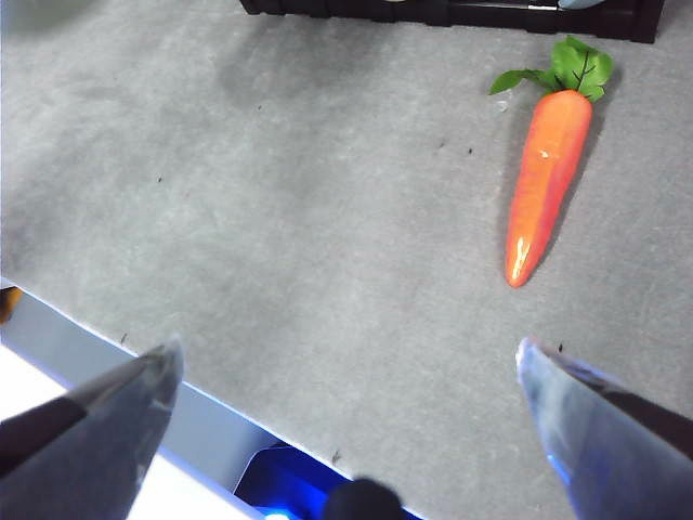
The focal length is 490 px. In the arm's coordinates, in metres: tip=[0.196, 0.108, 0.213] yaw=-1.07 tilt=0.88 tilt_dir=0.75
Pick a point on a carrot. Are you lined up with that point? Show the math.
Carrot: pixel (547, 179)
Going straight down, the gripper lands at: (444, 441)
Error right in the picture ≈ 0.085 m
Error up in the picture ≈ 0.157 m
Picture right, in the arm's axes = (cos(yaw), sin(yaw)) = (cos(-1.07), sin(-1.07)) = (0.480, -0.877)
Picture up, in the arm's axes = (-sin(yaw), cos(yaw)) = (0.877, 0.480)
Move = error right * picture right + error up * picture up = 0.085 * (0.480, -0.877) + 0.157 * (0.877, 0.480) = (0.178, 0.001) m
New position = tip + move = (0.196, 0.108) + (0.178, 0.001) = (0.374, 0.109) m
Distance to move = sqrt(0.178^2 + 0.001^2) = 0.178 m
Lined up (within 0.02 m)? 0.178 >= 0.02, so no
